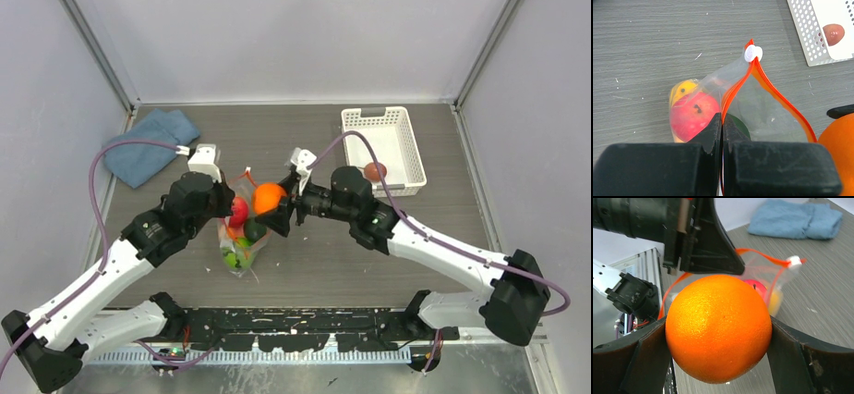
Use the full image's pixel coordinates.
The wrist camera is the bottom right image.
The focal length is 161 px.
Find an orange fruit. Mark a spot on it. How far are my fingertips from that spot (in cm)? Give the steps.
Where the fingertips would meet: at (718, 317), depth: about 14.9 cm
Orange fruit: at (718, 328), depth: about 9.1 cm
Forward = object depth - fingertip depth = 9.1 - 14.9 = -5.8 cm
Right of the fingertips: about 0.1 cm
Down from the fingertips: about 0.0 cm
Distance = sqrt(forward^2 + right^2 + down^2) = sqrt((-5.8)^2 + 0.1^2 + 0.0^2) = 5.8 cm
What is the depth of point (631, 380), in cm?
7.5
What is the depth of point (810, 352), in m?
0.07
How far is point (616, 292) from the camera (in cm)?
35.9
